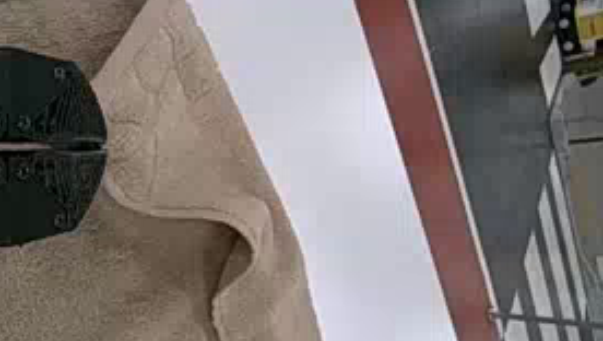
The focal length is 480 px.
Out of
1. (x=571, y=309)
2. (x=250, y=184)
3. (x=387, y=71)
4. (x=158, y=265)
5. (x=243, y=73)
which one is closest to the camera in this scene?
(x=158, y=265)

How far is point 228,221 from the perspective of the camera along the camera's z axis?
0.284m

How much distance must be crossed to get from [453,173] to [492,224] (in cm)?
82.9

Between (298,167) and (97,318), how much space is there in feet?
0.684

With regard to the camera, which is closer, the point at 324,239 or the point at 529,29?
the point at 324,239

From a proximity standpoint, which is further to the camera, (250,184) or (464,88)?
(464,88)

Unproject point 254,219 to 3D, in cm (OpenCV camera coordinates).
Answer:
(-3.0, 3.1, 29.7)

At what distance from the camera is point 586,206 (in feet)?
23.860

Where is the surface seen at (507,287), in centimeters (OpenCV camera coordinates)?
(157.5, 89.4, 380.3)

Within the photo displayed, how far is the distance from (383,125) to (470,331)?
9.479ft

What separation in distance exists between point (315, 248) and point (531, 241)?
15.479 feet

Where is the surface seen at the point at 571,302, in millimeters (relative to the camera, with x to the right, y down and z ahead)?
(3015, 1478, 5613)

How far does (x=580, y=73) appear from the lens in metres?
7.510

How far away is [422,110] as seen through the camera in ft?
9.202

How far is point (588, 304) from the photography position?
6450 millimetres

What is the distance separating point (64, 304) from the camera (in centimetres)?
22.8

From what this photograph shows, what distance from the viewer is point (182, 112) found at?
279 millimetres

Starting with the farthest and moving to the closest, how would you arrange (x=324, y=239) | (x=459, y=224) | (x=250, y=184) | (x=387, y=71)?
(x=459, y=224) → (x=387, y=71) → (x=324, y=239) → (x=250, y=184)

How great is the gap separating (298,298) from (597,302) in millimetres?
7689

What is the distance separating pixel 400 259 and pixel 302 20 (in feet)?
0.894

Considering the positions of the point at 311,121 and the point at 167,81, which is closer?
the point at 167,81

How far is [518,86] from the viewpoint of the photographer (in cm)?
502.9

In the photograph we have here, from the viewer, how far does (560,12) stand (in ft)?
25.954
